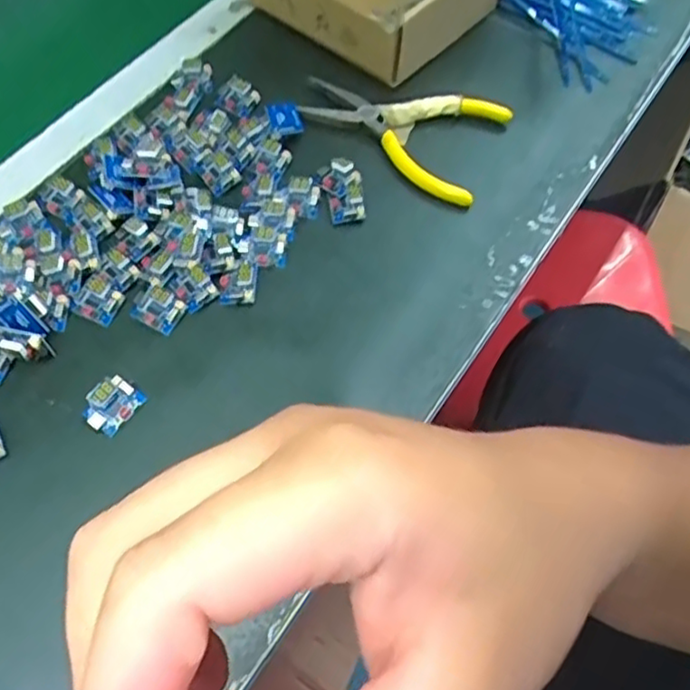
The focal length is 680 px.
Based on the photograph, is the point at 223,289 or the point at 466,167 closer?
the point at 223,289

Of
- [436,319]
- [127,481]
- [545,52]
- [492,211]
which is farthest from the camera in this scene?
[545,52]

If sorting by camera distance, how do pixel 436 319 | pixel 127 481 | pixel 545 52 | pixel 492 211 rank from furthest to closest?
1. pixel 545 52
2. pixel 492 211
3. pixel 436 319
4. pixel 127 481

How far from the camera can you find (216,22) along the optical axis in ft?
1.838

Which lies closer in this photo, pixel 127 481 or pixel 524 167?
pixel 127 481

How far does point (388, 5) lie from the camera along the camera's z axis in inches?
21.96

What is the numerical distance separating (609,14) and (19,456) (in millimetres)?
547

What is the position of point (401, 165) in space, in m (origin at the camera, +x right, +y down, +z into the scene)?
(0.039, -0.124, 0.470)

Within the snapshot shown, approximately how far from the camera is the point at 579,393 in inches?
18.46

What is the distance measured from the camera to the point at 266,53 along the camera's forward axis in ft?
1.759

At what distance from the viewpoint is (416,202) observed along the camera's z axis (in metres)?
0.463

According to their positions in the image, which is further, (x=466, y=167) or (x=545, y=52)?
(x=545, y=52)

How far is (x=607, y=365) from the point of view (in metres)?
0.458

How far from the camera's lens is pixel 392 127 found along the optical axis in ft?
1.610

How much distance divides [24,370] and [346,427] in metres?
0.312

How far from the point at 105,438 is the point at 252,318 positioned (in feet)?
0.354

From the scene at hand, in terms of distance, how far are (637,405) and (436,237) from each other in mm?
175

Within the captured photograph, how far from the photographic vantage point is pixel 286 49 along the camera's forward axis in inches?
21.17

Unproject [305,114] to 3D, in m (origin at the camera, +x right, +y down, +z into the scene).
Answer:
(-0.029, -0.167, 0.495)

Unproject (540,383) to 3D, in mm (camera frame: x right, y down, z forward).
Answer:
(136, 27, 476)

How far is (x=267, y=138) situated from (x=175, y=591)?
0.405 meters

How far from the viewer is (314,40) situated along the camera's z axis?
0.532m

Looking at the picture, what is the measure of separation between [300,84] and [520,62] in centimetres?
18.6
